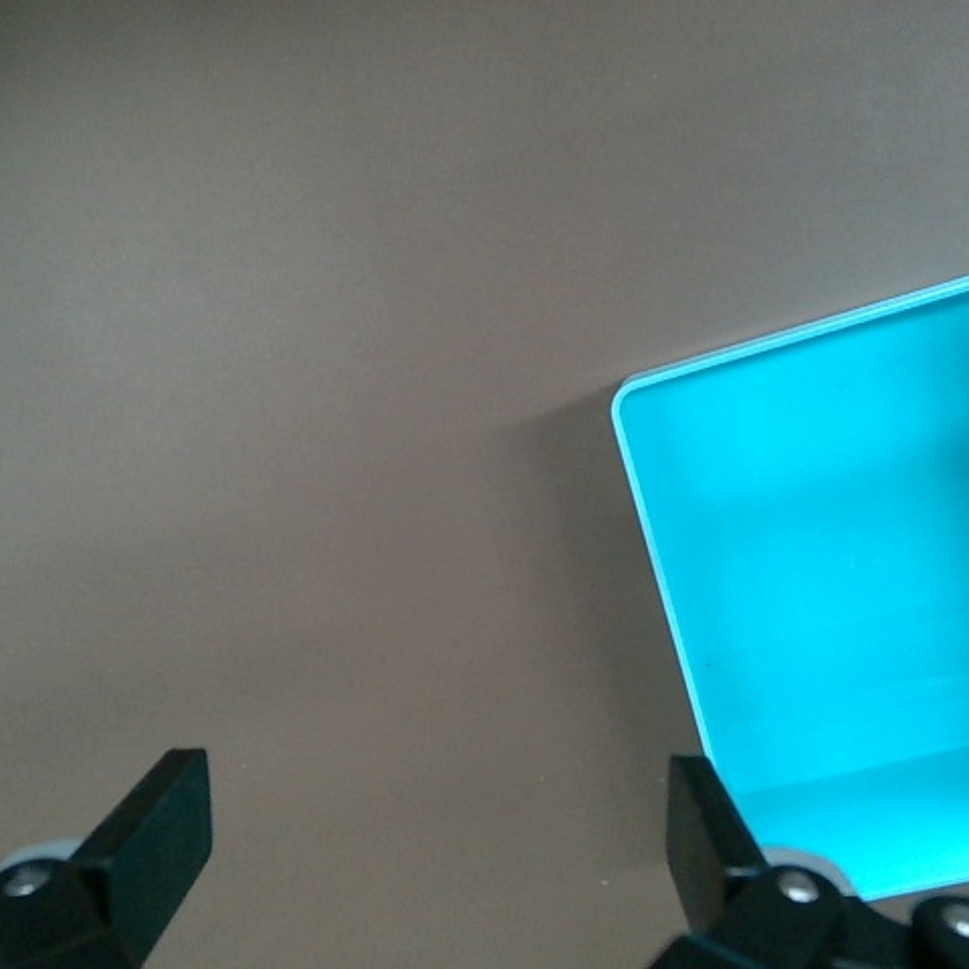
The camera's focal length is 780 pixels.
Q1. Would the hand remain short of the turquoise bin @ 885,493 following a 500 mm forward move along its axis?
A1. No

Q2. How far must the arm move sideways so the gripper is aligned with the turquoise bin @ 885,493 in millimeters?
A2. Right: 252 mm

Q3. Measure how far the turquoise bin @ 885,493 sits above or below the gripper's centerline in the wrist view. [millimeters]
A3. Up: 19 mm

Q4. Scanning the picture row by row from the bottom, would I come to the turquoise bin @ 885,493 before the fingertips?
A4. No

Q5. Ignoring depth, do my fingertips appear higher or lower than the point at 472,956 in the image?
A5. Higher

